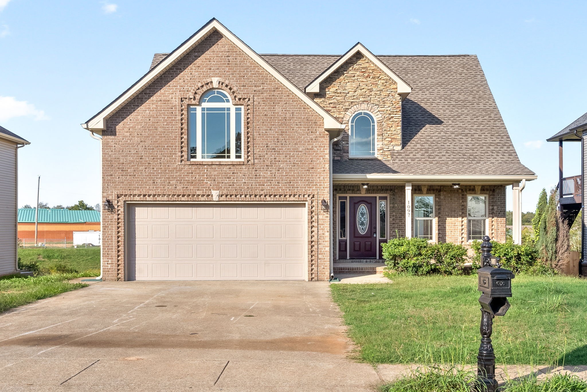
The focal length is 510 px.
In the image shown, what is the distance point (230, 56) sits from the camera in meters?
15.0

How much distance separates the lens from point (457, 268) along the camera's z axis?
51.6ft

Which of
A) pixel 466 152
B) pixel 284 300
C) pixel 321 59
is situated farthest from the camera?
pixel 321 59

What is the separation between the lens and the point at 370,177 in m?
16.2

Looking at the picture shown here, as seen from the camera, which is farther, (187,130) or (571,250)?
(571,250)

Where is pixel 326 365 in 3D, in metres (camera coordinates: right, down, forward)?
(0.41, 2.14, 6.41)

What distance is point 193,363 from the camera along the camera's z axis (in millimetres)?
6480

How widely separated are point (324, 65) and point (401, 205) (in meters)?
6.72

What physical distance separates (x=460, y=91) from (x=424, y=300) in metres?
11.8

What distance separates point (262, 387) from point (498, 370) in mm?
2869

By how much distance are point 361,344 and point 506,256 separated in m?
9.92

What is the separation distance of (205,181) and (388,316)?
7.64 metres

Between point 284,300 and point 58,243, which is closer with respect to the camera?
point 284,300

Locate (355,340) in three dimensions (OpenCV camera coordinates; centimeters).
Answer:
(94, 217, 761)

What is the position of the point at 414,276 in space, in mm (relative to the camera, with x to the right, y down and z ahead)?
(3654, 2437, 15367)

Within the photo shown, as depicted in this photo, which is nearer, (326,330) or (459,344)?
(459,344)

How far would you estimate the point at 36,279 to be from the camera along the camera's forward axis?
15531mm

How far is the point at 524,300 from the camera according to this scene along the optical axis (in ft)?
33.5

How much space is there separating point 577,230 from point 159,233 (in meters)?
16.9

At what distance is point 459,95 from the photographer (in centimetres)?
1984

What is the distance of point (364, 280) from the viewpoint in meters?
15.0

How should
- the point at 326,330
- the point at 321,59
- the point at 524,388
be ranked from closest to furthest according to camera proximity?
1. the point at 524,388
2. the point at 326,330
3. the point at 321,59

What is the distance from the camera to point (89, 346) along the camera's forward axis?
24.2 feet
